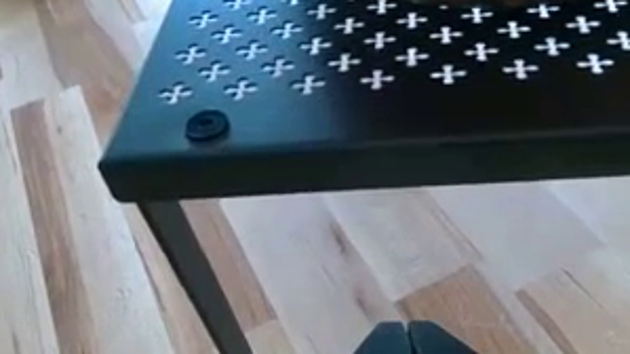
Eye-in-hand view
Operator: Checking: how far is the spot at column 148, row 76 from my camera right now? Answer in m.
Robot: 0.173 m
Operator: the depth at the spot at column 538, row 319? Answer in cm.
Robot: 25.6 cm
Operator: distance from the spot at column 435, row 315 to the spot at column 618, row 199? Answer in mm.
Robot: 100 mm
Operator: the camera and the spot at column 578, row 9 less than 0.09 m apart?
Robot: no
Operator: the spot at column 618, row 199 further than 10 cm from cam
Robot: yes
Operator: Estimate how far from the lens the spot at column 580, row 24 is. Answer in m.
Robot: 0.159 m
